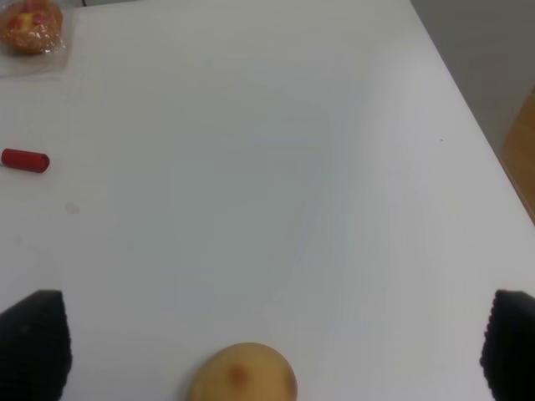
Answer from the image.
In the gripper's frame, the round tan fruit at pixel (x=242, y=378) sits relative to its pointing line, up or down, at 145 mm down.
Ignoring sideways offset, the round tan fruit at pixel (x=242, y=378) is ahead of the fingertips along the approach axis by 146 mm.
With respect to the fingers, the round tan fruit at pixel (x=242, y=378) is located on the left.
